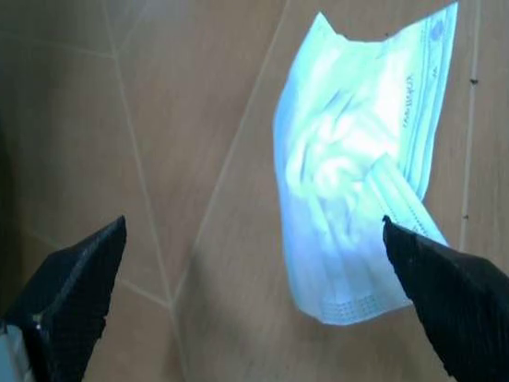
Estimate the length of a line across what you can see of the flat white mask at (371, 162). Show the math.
True size ≈ 9.0 cm
Edge pixels: (274, 158), (431, 165)
Apparent size = sqrt((431 - 274)^2 + (165 - 158)^2) = 157 px
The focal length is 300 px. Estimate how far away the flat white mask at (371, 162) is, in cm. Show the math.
Depth = focal length * true size / apparent size = 300 * 9.0 / 157 = 17.2 cm
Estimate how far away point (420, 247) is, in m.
0.096
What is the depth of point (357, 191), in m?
0.168
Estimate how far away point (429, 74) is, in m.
0.180
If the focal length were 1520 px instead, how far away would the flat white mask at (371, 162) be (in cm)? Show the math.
Depth = focal length * true size / apparent size = 1520 * 9.0 / 157 = 87.1 cm
